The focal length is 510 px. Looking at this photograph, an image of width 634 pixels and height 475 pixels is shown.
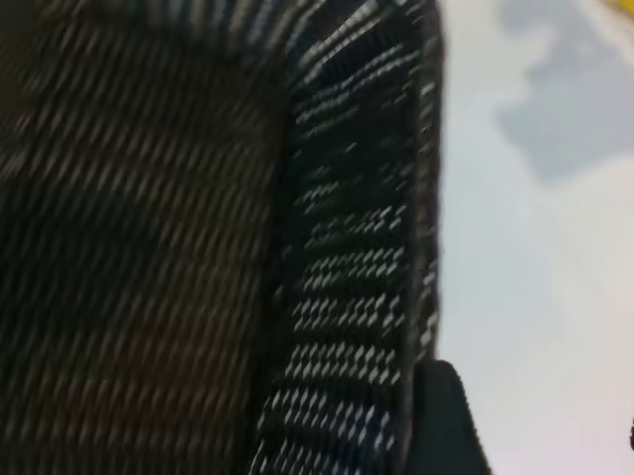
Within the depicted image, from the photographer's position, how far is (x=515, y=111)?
0.294 m
